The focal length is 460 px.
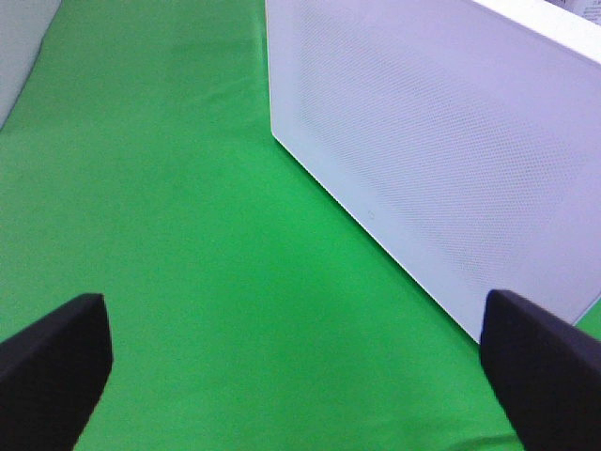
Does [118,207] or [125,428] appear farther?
[118,207]

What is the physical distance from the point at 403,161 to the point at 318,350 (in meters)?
0.163

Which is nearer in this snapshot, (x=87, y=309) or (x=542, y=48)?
(x=87, y=309)

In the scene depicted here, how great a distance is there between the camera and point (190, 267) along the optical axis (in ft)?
1.390

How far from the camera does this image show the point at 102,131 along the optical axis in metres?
0.550

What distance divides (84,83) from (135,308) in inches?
14.09

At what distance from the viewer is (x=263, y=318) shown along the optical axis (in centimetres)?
39.0

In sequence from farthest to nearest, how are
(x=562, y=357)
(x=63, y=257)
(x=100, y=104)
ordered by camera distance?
(x=100, y=104)
(x=63, y=257)
(x=562, y=357)

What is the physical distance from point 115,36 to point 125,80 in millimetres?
118

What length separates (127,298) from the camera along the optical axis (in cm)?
40.5

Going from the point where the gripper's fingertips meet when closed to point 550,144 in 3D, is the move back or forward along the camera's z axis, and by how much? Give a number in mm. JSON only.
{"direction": "forward", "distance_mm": 111}

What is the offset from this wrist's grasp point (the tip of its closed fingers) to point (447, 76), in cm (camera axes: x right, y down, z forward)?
(8.6, -10.6, 14.8)

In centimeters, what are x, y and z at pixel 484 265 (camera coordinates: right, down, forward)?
(12.5, 4.1, 31.5)

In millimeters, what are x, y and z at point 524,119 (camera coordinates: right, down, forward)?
(115, -43, 238)

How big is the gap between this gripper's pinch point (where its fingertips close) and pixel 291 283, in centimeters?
29.2

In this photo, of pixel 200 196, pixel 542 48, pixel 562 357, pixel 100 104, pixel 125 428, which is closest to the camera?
pixel 562 357

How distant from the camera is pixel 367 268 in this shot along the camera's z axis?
41.8 centimetres

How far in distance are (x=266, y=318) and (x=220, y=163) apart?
7.64 inches

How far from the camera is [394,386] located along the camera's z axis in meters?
0.350

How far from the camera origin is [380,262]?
0.421 meters

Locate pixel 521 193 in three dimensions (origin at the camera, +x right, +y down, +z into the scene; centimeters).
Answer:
(12.4, -0.7, 26.0)

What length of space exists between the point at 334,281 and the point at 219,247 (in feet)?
0.373

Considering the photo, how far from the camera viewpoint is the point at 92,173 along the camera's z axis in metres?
0.505

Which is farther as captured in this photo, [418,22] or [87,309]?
[418,22]

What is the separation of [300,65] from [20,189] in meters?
0.326

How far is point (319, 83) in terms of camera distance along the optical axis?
1.274 feet

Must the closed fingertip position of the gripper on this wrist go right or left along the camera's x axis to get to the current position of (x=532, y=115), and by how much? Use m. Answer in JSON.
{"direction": "right", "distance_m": 0.117}
